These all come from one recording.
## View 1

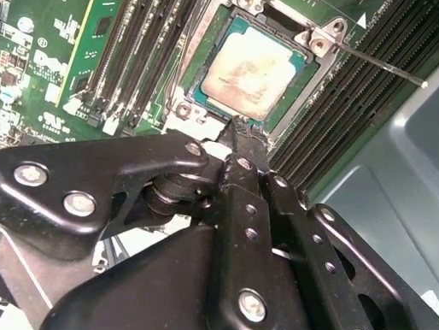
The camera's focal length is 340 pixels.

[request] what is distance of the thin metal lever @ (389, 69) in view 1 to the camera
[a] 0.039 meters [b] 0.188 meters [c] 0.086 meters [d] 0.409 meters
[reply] b
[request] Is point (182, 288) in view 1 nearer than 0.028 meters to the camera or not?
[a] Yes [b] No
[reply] b
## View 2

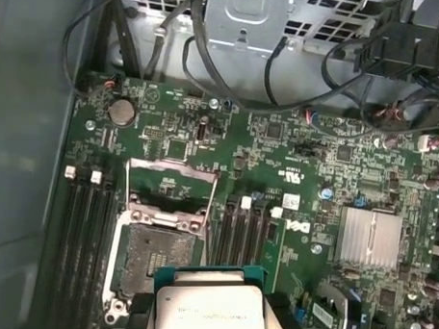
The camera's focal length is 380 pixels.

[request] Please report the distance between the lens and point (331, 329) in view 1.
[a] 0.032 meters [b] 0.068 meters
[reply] b
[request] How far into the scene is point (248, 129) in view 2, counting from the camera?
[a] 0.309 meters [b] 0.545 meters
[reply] a
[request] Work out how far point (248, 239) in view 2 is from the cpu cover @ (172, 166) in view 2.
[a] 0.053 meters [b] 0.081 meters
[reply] b
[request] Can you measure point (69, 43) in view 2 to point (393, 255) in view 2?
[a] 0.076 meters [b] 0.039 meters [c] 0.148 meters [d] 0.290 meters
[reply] d
